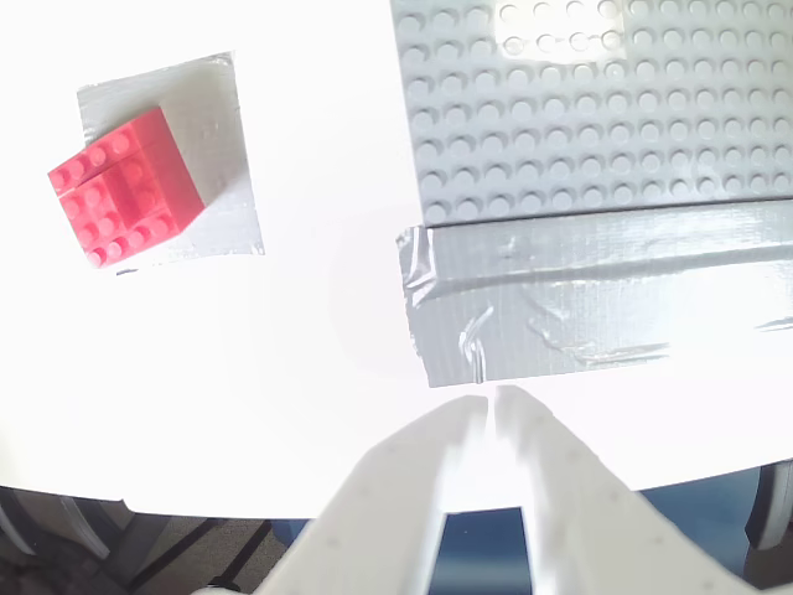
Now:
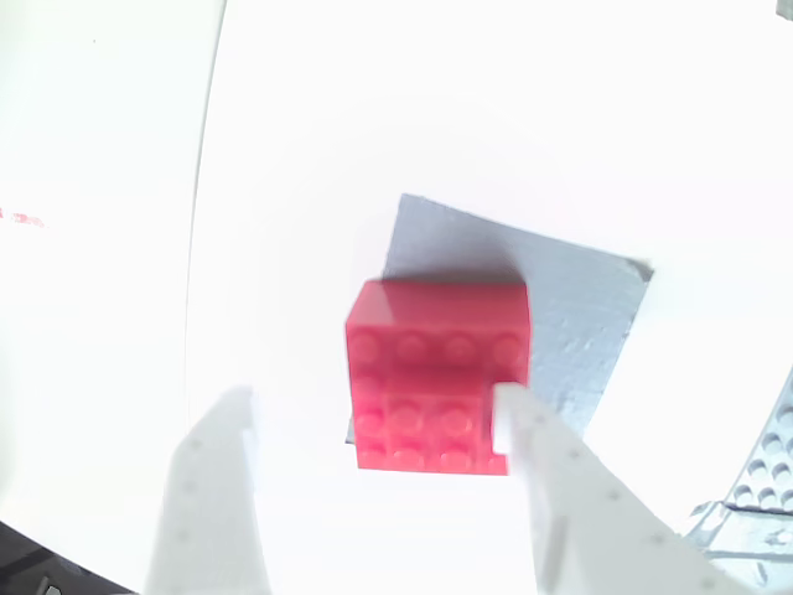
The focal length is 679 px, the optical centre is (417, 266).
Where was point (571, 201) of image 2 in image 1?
[162, 39]
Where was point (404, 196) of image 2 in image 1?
[78, 92]
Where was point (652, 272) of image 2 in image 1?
[232, 55]
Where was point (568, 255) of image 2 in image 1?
[174, 74]
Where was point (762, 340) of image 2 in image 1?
[351, 61]
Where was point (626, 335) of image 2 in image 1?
[238, 108]
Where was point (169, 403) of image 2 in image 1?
[27, 302]
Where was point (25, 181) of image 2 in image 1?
out of view
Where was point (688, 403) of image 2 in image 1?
[318, 139]
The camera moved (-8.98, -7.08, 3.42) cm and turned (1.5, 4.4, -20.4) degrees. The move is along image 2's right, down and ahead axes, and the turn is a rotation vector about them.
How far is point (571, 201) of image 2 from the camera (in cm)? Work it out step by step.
Match in image 1: (162, 39)
Lens distortion: too large to triangulate
Depth by eye ≈ 13.2 cm
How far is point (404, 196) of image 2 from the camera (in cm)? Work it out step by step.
Match in image 1: (78, 92)
Lens distortion: too large to triangulate
Depth by eye ≈ 13.6 cm
